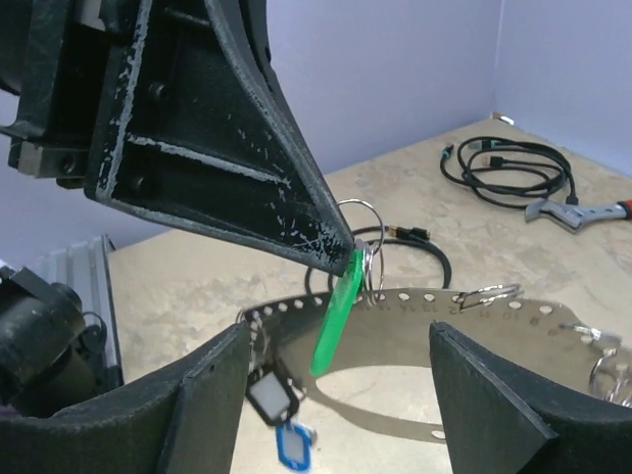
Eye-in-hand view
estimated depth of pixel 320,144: 73.9 cm
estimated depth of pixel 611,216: 53.2 cm
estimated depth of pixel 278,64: 65.0 cm
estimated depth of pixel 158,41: 13.5 cm
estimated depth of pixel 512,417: 7.0 cm
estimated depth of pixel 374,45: 69.6 cm
